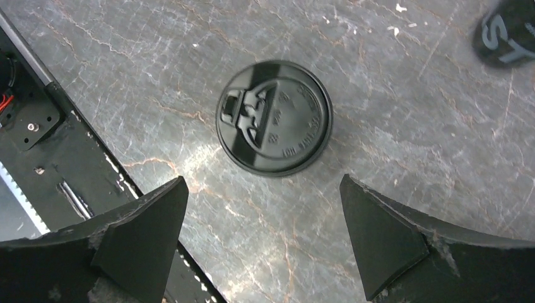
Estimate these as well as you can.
gap between jaw tips and the black lid at <274, 116>?
A) 0.008m B) 0.065m C) 0.016m D) 0.032m
-> B
